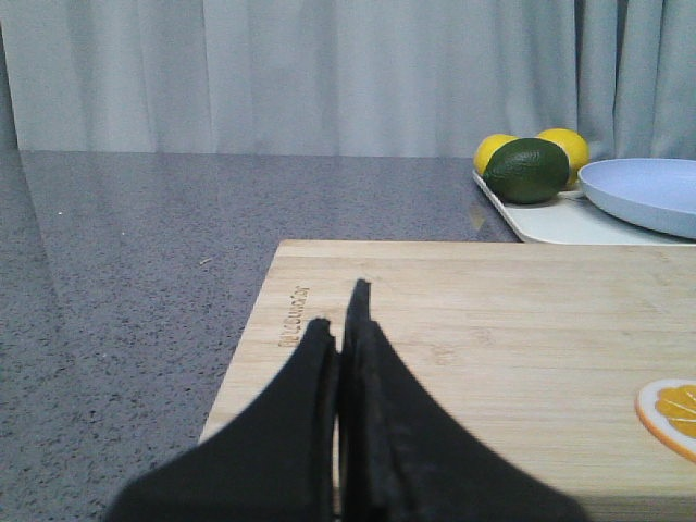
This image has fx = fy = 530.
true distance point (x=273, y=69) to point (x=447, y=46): 238 millimeters
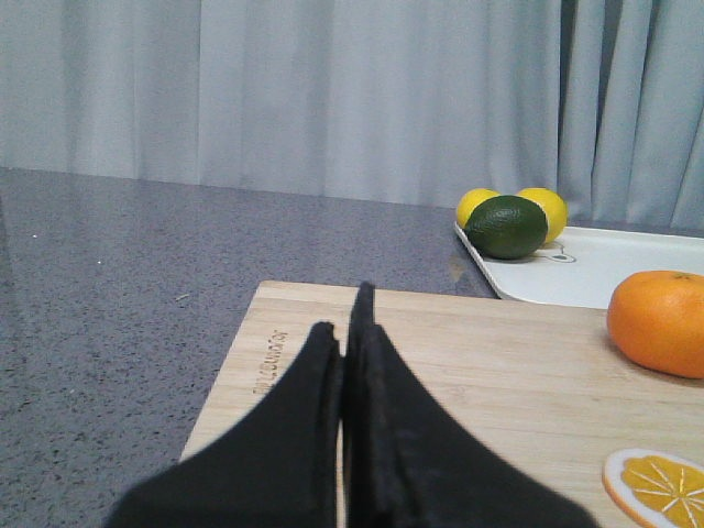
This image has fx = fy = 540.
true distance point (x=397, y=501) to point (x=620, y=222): 838 millimeters
